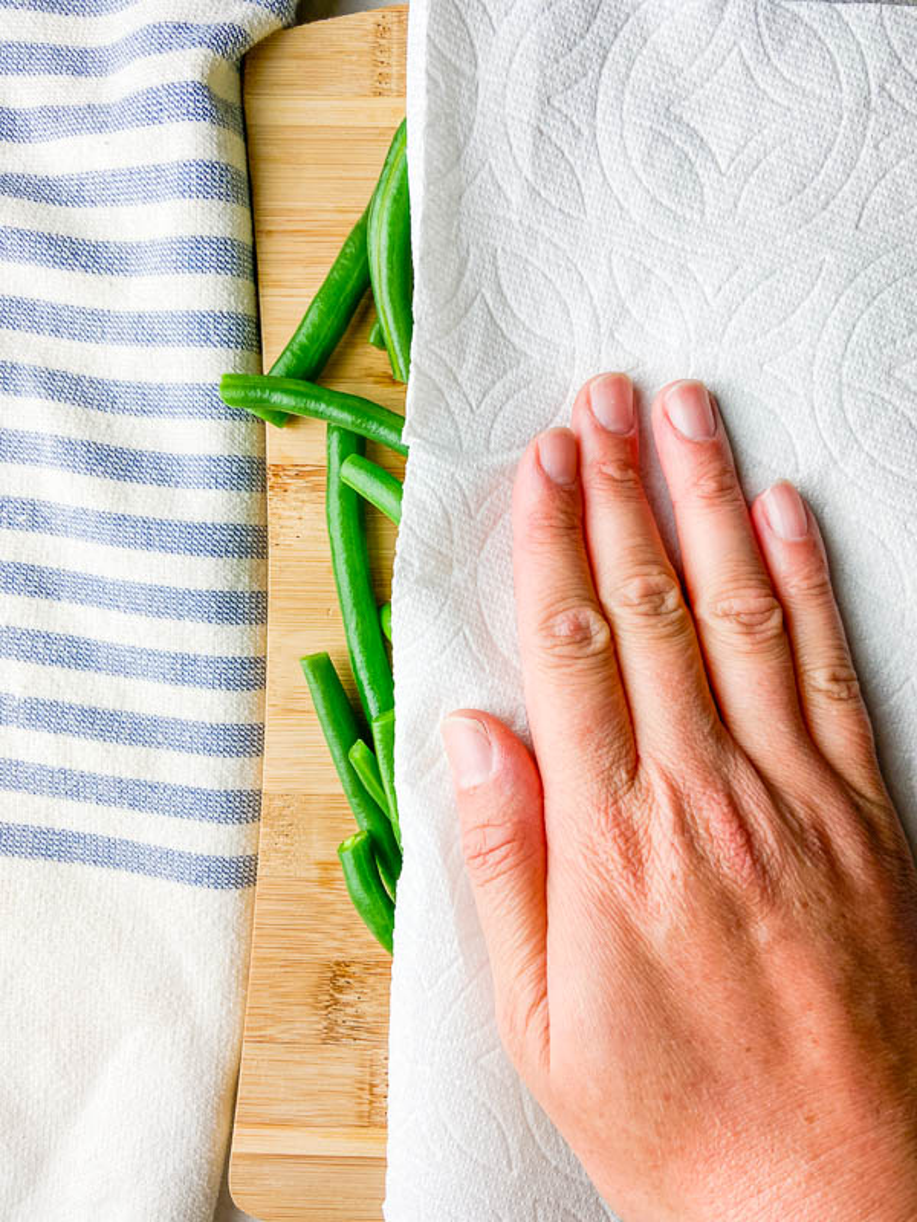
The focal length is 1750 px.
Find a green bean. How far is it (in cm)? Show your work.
Location: (356, 578)
Opposite edges: (332, 425), (375, 715)
Size in the image = √((375 - 332)² + (715 - 425)²) = 293 px
Real size ≈ 6.3 cm
Depth = focal length · real size / size in the image = 1750 · 6.3 / 293 = 37.6 cm
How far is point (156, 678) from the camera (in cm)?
40.0
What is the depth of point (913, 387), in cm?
31.8
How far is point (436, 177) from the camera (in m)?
0.33
